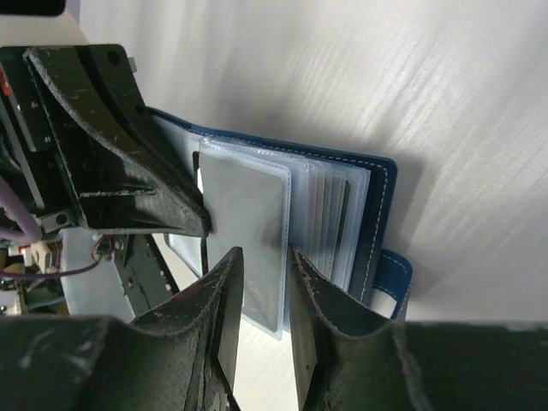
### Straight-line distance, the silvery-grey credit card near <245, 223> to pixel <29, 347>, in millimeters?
That's roughly 122 millimeters.

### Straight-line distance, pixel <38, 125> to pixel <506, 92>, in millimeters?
That's roughly 207 millimeters.

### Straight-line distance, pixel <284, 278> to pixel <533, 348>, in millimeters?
That's roughly 121 millimeters.

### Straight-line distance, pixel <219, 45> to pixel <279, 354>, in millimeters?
That's roughly 218 millimeters.

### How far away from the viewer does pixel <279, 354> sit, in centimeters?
Around 22.0 centimeters.

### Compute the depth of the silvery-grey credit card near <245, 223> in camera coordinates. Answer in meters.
The camera is 0.153 meters from the silvery-grey credit card near <245, 223>.

